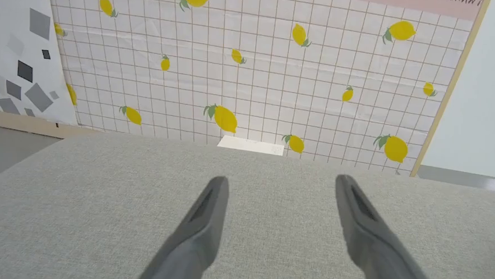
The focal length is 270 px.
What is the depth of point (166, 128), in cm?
100.5
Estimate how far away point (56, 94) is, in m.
0.98
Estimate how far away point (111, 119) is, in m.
1.01
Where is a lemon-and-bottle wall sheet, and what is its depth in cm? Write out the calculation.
Pixel: (273, 63)
Opposite edges: (58, 38), (443, 95)
Span in the image = √((443 - 58)² + (95 - 38)²) = 389 px
Real span ≈ 125.3 cm
Depth = focal length · real span / span in the image = 270 · 125.3 / 389 = 87.0 cm
